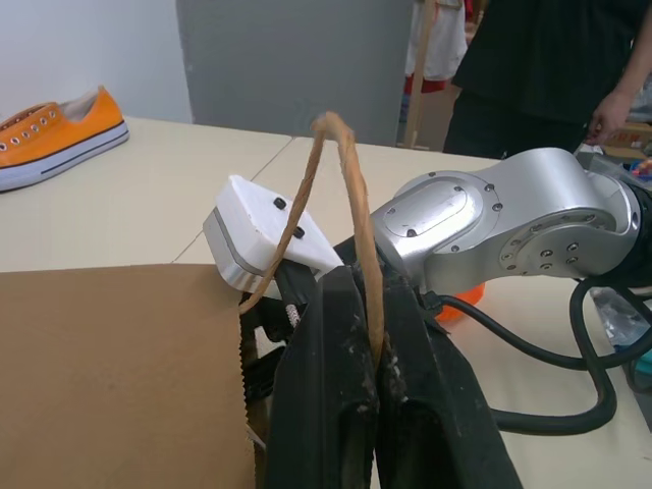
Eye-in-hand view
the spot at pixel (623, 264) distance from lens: 216 mm
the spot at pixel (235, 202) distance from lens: 147 mm
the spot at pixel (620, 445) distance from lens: 237 mm
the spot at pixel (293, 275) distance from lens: 140 mm
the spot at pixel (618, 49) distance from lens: 867 mm
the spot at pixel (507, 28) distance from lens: 873 mm
